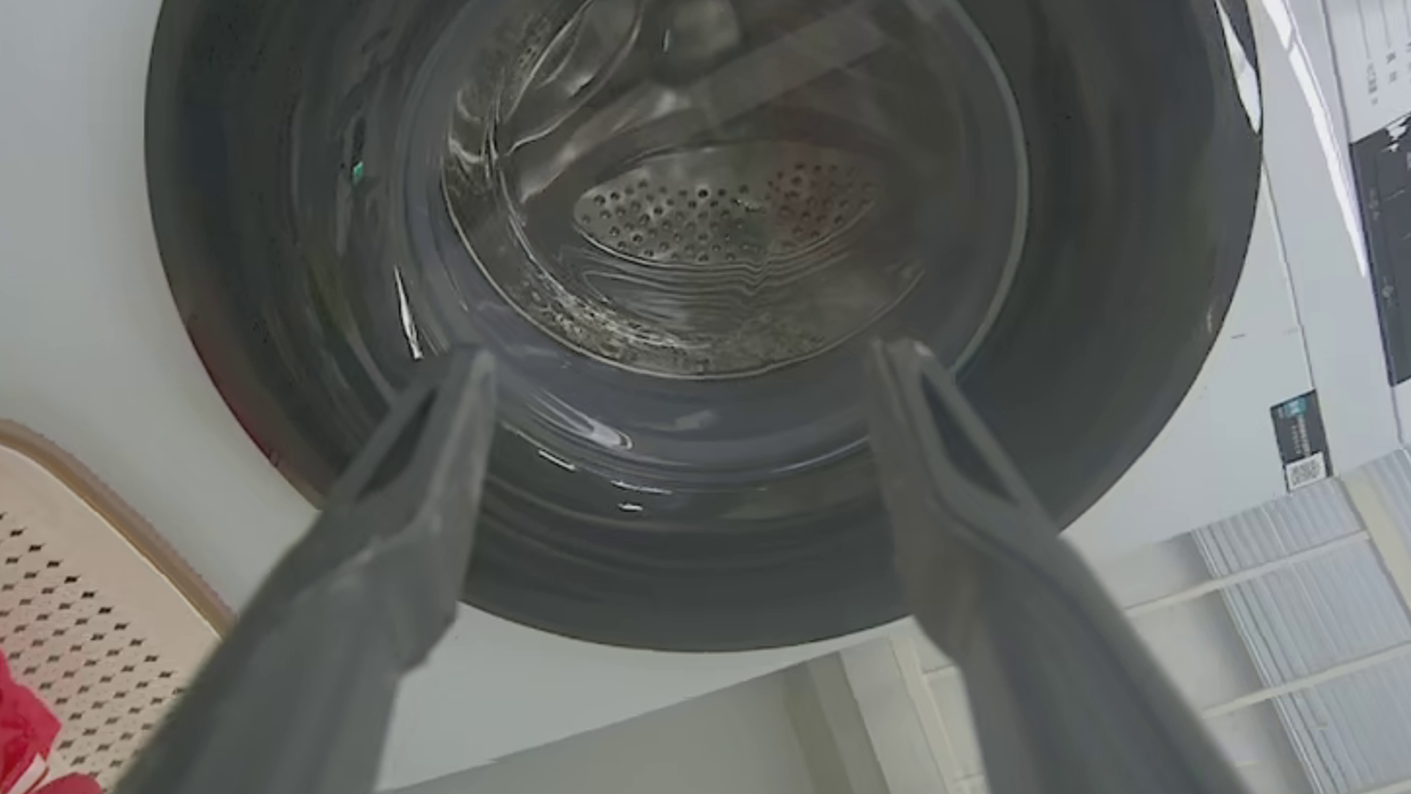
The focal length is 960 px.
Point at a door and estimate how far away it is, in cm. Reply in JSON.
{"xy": [705, 129], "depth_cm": 49.2}
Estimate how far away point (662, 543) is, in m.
0.534
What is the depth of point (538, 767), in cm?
99.4
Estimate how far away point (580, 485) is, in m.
0.535
